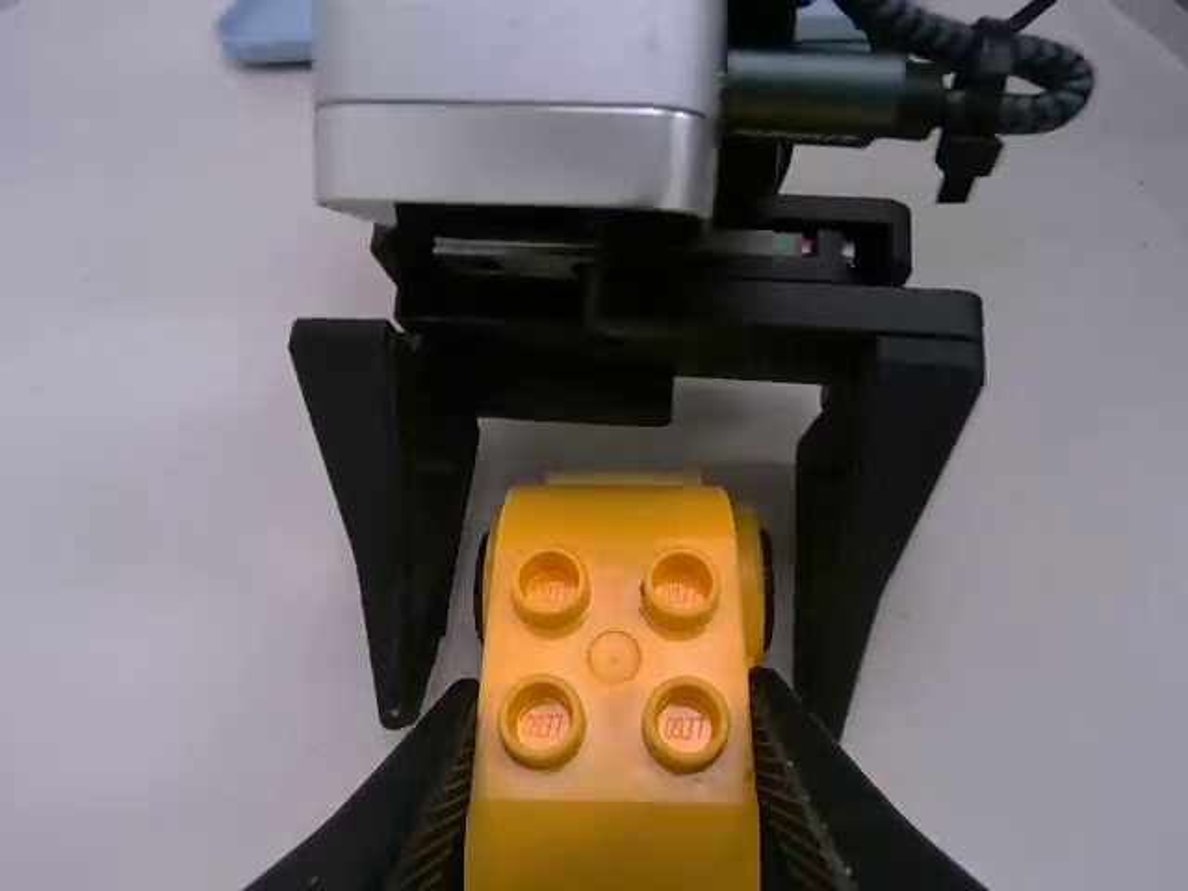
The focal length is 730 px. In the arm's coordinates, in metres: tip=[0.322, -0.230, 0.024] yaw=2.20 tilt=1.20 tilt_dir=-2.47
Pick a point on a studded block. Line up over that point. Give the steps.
Studded block: at (615, 650)
Spot straight below the gripper: (613, 715)
Offset right in the image ≈ 0.002 m
Offset up in the image ≈ 0.002 m
Image right, in the arm's axes = (cos(yaw), sin(yaw)) = (cos(2.20), sin(2.20)) = (-0.589, 0.808)
Image up, in the arm's axes = (-sin(yaw), cos(yaw)) = (-0.808, -0.589)
Move = offset right * image right + offset up * image up = 0.002 * (-0.589, 0.808) + 0.002 * (-0.808, -0.589) = (-0.003, 0.000) m
New position = tip + move = (0.322, -0.230) + (-0.003, 0.000) = (0.319, -0.230) m
Length of the move = sqrt((-0.003)^2 + 0.000^2) = 0.003 m
Already lined up (within 0.02 m)? 0.003 < 0.02, so yes
